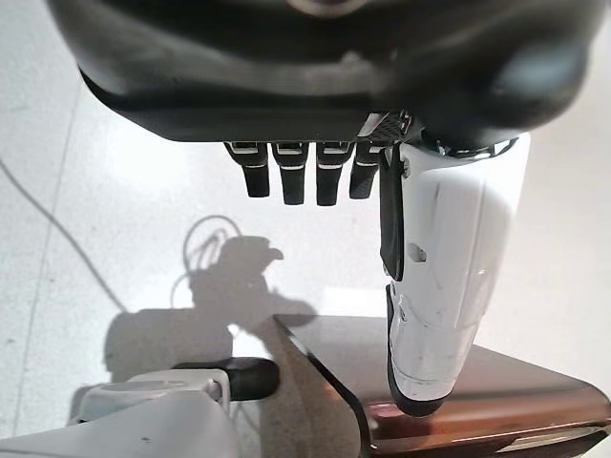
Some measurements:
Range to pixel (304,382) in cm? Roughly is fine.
57 centimeters.
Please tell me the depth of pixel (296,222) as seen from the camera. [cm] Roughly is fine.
63 centimeters.
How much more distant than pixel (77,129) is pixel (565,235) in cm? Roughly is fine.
30 centimeters.
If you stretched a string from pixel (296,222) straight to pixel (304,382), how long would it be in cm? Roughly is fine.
30 centimeters.
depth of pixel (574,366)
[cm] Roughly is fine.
77 centimeters.
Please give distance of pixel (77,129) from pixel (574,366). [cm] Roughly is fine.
120 centimeters.
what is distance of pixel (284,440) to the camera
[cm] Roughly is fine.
53 centimeters.
